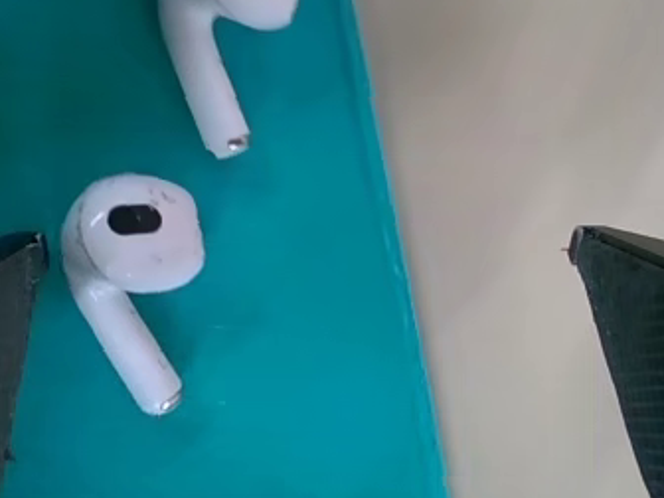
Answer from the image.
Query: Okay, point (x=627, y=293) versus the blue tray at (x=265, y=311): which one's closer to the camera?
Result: Point (x=627, y=293)
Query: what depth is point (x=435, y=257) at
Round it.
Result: Around 0.15 metres
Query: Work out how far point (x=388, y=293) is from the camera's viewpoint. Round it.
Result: Around 0.14 metres
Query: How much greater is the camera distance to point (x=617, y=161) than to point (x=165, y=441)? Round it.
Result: Around 0.02 metres
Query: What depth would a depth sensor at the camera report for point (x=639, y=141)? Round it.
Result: Around 0.16 metres
